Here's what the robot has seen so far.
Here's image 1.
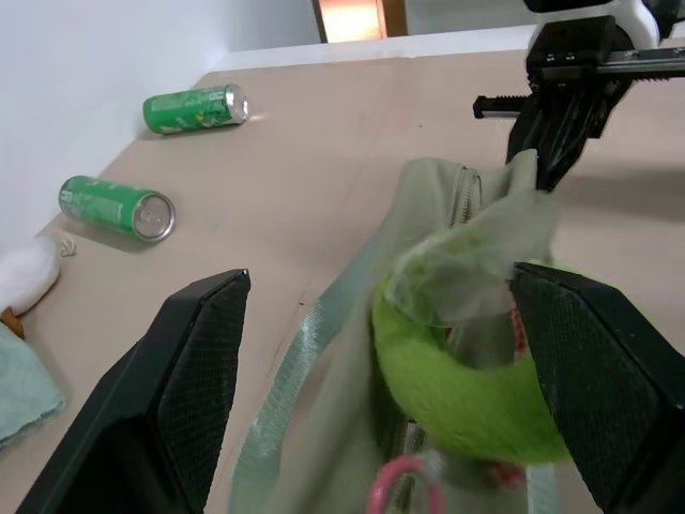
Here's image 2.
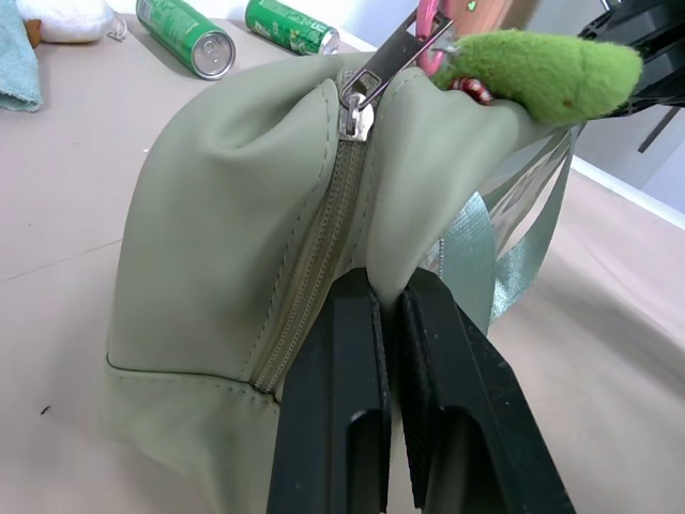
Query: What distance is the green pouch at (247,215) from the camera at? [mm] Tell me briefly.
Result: It's 96mm away.
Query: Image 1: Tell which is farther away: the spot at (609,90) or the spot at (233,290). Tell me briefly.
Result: The spot at (609,90) is further away.
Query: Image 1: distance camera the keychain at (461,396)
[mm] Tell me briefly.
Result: It's roughly 109mm from the lens.
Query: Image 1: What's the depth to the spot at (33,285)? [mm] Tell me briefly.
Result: Around 395mm.
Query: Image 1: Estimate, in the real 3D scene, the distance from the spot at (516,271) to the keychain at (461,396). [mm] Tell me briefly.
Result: roughly 35mm
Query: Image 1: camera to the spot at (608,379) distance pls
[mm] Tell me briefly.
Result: About 66mm from the camera.
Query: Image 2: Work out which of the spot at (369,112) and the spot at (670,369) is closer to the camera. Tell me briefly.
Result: The nearer one is the spot at (369,112).
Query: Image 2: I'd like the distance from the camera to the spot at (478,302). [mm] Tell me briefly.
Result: About 117mm from the camera.
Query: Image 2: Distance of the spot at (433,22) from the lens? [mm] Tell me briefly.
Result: 96mm, roughly.
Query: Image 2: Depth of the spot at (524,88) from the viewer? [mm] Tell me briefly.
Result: 94mm from the camera.
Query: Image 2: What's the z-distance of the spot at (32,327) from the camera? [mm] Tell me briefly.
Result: I'd estimate 185mm.
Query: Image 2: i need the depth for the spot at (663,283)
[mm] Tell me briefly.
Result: 446mm.
